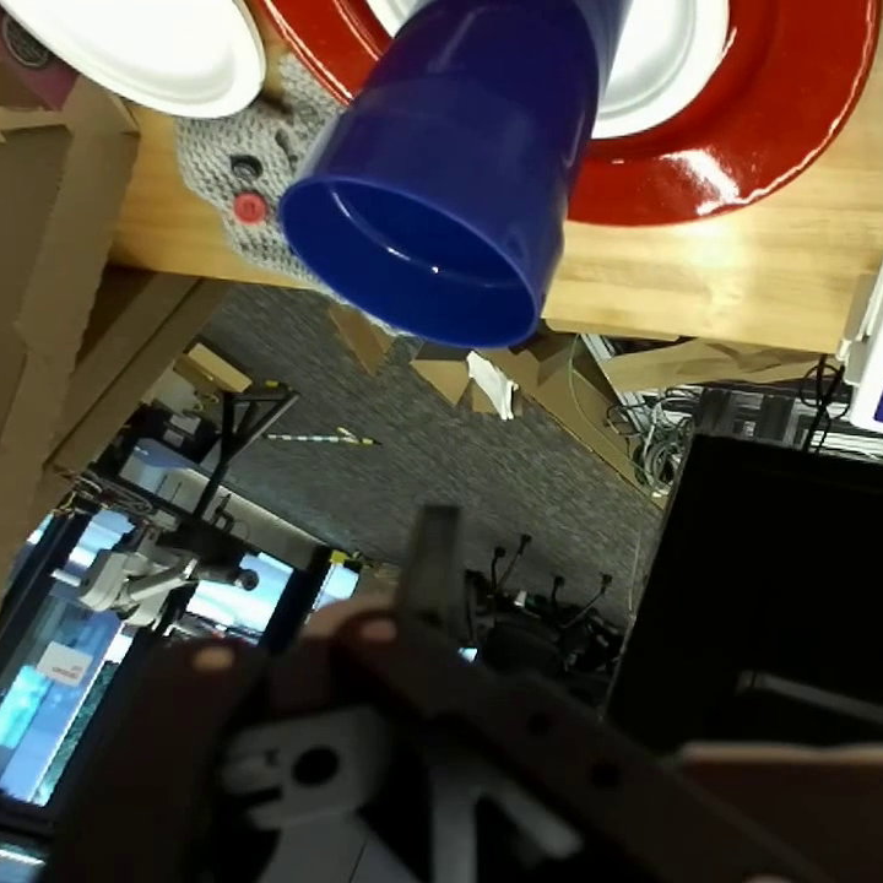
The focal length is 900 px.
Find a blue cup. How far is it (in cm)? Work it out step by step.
Location: (428, 126)
Endpoints: (339, 118), (574, 182)
Apparent size = √((574 − 339)² + (182 − 118)²) = 244 px
True size ≈ 7.3 cm
Depth = focal length × true size / apparent size = 900 × 7.3 / 244 = 26.9 cm
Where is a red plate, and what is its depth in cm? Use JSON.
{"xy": [689, 169], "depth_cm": 39.4}
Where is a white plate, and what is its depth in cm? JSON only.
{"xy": [673, 34], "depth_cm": 34.1}
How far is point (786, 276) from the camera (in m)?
0.474
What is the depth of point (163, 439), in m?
4.905
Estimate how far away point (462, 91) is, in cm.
25.8
